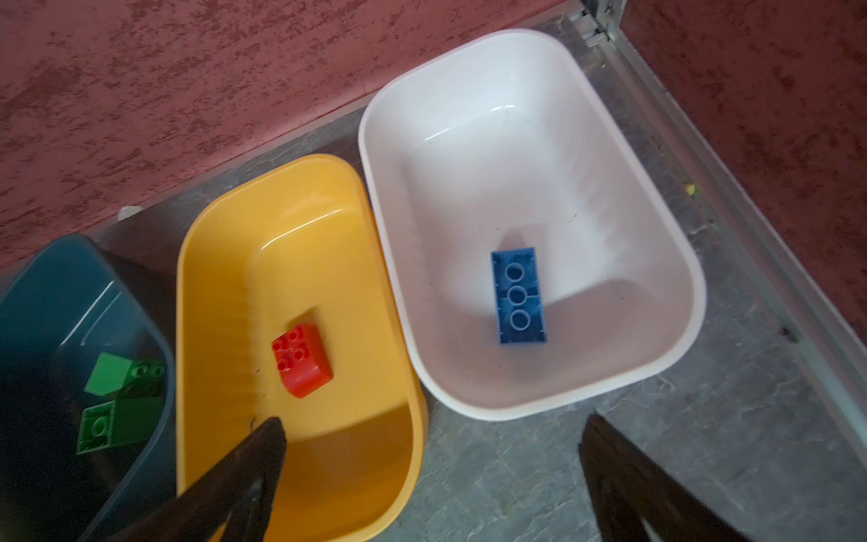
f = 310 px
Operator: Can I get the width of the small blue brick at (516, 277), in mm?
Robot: I'd estimate 30 millimeters.
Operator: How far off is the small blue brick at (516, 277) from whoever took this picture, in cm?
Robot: Around 22.1 centimeters.
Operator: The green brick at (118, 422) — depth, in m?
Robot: Maybe 0.245 meters.
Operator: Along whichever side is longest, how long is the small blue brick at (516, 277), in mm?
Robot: Looks like 62 millimeters.
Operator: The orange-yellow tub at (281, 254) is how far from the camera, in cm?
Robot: I'd estimate 29.7 centimeters.
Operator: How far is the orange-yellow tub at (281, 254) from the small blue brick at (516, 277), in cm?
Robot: 22.0 centimeters
